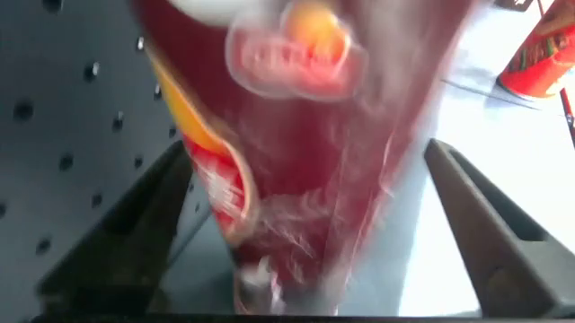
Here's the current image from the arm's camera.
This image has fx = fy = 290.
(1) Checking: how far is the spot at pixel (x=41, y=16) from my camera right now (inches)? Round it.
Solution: 3 in
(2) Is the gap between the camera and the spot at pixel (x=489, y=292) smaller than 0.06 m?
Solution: No
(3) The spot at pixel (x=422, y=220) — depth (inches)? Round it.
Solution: 10 in
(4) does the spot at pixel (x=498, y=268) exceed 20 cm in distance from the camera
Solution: No
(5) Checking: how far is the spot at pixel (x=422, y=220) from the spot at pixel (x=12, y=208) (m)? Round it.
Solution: 0.25 m
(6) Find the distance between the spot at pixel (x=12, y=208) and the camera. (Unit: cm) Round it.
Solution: 9 cm
